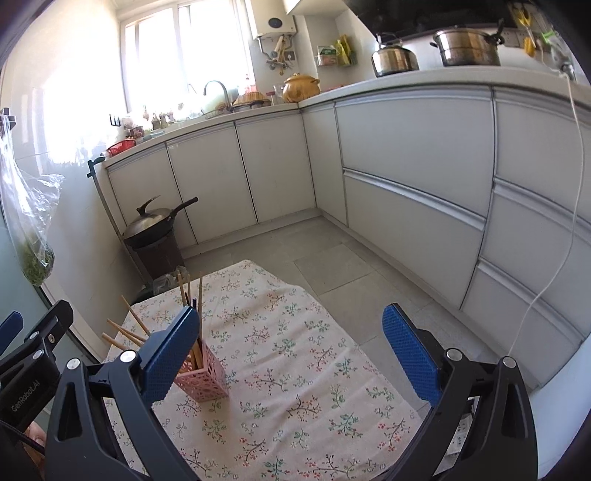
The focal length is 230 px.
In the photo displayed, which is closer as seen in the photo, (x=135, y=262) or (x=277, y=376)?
(x=277, y=376)

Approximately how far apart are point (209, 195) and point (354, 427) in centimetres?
126.4

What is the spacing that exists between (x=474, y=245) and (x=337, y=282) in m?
0.597

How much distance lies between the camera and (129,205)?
1.061 meters

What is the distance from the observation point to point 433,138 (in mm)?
488

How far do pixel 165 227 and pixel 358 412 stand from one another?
105.4 centimetres

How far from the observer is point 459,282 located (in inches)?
21.66

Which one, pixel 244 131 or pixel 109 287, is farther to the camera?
pixel 244 131

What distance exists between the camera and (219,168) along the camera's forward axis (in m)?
1.186

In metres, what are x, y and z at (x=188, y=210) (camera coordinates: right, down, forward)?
(-0.603, -0.198, 1.225)

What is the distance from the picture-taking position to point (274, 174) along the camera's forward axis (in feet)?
4.316

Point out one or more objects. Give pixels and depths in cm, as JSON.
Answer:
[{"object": "basket", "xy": [204, 377], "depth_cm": 29.9}, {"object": "table", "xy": [295, 369], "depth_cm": 37.2}]

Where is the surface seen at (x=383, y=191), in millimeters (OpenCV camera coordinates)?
(349, -203, 801)

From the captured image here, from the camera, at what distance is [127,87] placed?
1.167 m

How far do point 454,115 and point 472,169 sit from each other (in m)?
0.141

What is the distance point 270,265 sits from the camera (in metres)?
1.164

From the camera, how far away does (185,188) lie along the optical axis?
1162mm

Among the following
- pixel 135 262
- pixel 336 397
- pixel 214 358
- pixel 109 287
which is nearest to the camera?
pixel 336 397
